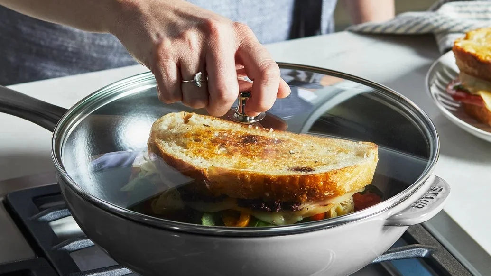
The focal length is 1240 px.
Along its longest axis, how long is the glass lid? 0.267 m
So how long's the stainless steel lid rim located at 252,230? 0.219 m
How far would I have to move to get from the stainless steel lid rim located at 252,230 to the glass lid located at 245,159 in a straight line? 0.102 m
